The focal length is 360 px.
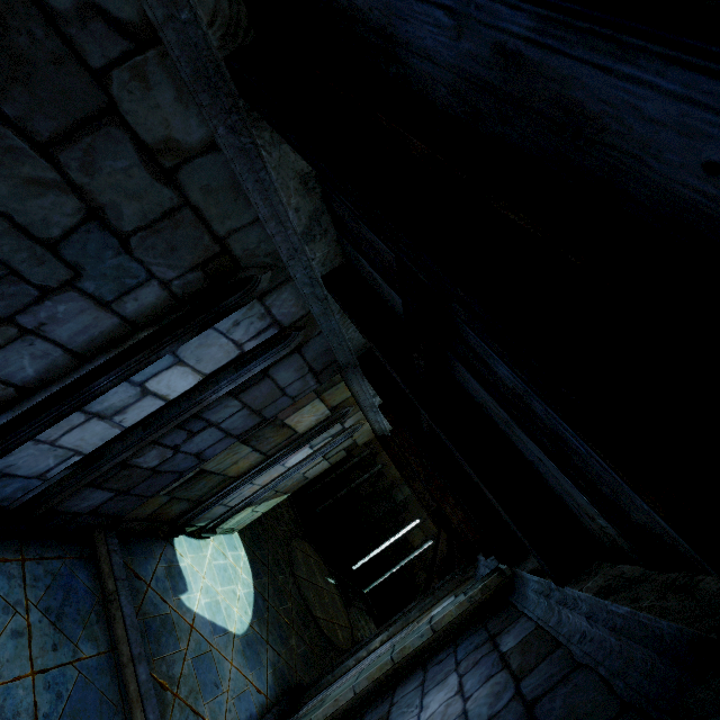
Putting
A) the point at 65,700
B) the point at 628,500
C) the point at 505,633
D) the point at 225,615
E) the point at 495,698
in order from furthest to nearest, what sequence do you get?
the point at 225,615 > the point at 65,700 > the point at 505,633 > the point at 495,698 > the point at 628,500

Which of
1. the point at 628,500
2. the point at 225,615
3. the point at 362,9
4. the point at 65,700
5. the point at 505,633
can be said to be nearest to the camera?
the point at 362,9

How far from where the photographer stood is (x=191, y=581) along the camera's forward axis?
584 centimetres

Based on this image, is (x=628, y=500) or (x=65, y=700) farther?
(x=65, y=700)

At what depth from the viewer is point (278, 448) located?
5984mm

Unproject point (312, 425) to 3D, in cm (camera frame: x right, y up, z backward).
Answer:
(-81, -111, -606)

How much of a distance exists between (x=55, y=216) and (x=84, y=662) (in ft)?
14.3

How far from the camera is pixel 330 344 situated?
451 cm

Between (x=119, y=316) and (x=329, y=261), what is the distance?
1728 mm

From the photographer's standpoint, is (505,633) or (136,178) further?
(505,633)

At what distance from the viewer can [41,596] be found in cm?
367

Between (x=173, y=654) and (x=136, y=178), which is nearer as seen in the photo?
(x=136, y=178)

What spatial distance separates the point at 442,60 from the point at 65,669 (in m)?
5.49

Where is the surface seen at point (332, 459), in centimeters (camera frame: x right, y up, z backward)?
(-61, -219, -791)

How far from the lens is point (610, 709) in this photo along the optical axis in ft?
3.96

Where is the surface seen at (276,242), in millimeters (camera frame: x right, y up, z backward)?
(-694, 973, -2980)

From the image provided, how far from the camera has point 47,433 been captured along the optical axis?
3154 mm

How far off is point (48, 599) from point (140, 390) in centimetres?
249

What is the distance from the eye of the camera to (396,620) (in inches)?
252

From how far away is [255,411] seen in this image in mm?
4719

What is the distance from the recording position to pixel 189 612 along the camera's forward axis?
539 cm

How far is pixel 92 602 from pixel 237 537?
4.15m

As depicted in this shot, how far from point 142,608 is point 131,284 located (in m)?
4.47
